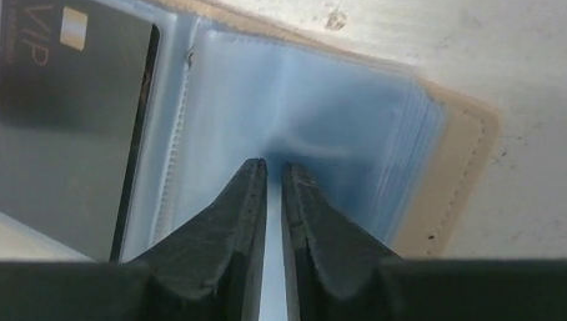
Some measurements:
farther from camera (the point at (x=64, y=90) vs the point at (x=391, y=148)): the point at (x=64, y=90)
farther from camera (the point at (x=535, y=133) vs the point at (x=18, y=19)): the point at (x=18, y=19)
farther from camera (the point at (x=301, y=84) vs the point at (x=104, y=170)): the point at (x=104, y=170)
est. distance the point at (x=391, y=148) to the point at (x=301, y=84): 3 cm
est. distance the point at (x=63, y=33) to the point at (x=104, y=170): 4 cm
